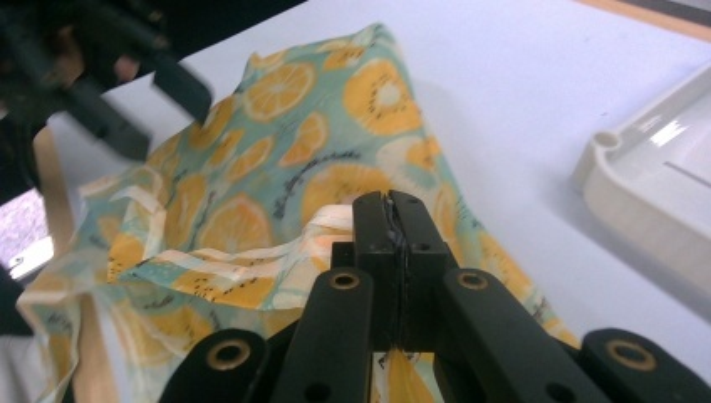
For this image, is point (170, 120) less than 75 cm away from the camera? Answer yes or no. yes
Point (306, 108) is how far from point (170, 120)? roughly 21.2 cm
If you measured from the camera, how much farther would point (554, 24) be than point (176, 382)? by 30.2 cm
Please tell me the depth of point (552, 57) as seen from the camera. Somewhere near 32.1 cm.
Depth comparison between point (218, 98) and point (217, 202): which is farther? Point (218, 98), I'd say.
